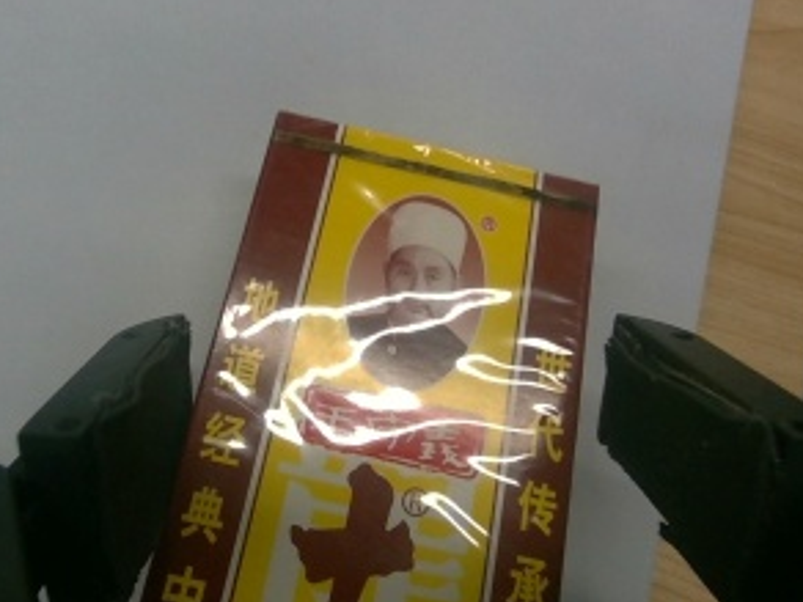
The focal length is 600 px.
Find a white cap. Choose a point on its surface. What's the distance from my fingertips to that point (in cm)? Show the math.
Where the fingertips would meet: pixel (392, 353), depth: about 11.2 cm
White cap: pixel (424, 226), depth: about 10.0 cm
Forward = object depth - fingertip depth = 10.0 - 11.2 = -1.2 cm
Right of the fingertips: about 0.4 cm
Down from the fingertips: about -2.2 cm
Straight-line distance = sqrt(forward^2 + right^2 + down^2) = sqrt((-1.2)^2 + 0.4^2 + (-2.2)^2) = 2.5 cm
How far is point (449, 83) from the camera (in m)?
0.14
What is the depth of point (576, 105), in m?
0.14
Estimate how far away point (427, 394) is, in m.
0.09
